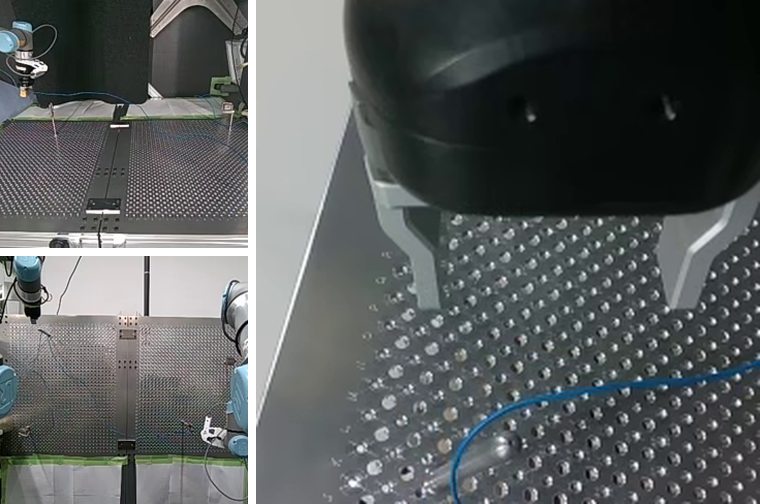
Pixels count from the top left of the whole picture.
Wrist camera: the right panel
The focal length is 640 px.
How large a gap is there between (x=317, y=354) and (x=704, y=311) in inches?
11.45

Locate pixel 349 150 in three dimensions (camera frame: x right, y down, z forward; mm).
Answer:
(-116, -74, 469)

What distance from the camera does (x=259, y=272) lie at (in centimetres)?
44.4

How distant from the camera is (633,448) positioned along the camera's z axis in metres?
0.431

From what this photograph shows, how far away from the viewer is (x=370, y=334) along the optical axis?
0.417m

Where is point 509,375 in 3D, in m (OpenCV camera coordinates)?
(0.001, 0.083, 0.429)

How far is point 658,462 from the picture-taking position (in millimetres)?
432

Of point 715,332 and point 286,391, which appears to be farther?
point 715,332

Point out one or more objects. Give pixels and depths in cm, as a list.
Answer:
- post (475, 461): 40.0 cm

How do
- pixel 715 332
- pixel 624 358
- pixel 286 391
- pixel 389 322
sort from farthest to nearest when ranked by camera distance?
pixel 715 332, pixel 624 358, pixel 389 322, pixel 286 391

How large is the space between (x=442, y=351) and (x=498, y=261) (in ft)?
0.269

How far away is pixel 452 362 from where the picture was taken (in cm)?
42.3

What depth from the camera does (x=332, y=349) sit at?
405 mm

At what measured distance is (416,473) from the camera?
387mm

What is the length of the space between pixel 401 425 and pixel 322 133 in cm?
23.4

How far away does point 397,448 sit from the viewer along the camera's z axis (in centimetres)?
39.1

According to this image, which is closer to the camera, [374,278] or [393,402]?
[393,402]

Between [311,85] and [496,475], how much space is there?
0.329 meters
